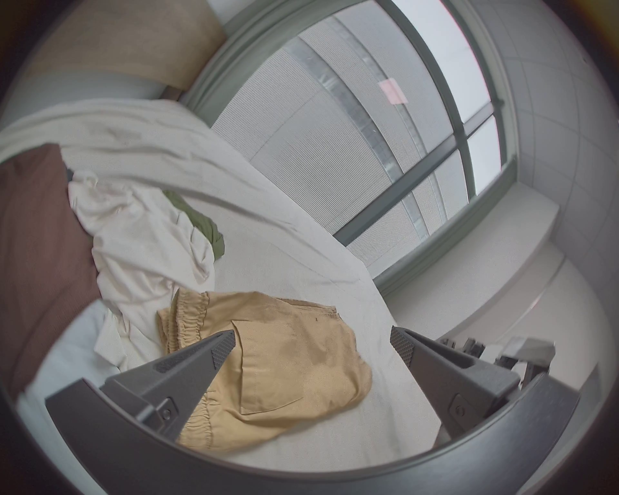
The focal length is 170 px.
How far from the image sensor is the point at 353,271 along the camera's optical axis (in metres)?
1.062

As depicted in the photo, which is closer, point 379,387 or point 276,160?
point 379,387

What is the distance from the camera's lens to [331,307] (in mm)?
514

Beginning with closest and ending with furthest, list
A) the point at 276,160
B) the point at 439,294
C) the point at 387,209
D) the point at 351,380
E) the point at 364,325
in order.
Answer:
the point at 351,380 → the point at 364,325 → the point at 276,160 → the point at 387,209 → the point at 439,294

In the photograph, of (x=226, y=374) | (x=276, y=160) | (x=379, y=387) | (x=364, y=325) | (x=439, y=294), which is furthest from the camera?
(x=439, y=294)

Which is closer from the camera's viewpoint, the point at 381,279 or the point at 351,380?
the point at 351,380

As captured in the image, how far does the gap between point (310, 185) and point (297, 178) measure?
113 millimetres

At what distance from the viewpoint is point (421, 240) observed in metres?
1.619

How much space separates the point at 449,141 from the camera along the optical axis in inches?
42.51

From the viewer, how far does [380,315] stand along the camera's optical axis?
0.888m

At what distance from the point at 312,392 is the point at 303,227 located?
73.3 cm

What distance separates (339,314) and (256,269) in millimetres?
325

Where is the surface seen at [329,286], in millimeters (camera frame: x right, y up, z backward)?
(74, -143, -616)

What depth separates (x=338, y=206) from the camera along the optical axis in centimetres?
136.0

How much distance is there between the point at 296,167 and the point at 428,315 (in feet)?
6.616

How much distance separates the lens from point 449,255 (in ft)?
5.467

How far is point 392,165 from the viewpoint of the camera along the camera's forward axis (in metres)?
1.234

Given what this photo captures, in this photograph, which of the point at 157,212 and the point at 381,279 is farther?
the point at 381,279

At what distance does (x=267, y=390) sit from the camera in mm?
158

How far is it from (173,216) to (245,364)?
24.9 cm

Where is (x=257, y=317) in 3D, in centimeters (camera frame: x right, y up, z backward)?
(-7.9, -10.5, -23.5)

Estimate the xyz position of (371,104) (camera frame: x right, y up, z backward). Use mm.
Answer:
(425, 991, -881)

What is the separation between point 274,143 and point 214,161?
0.593 m
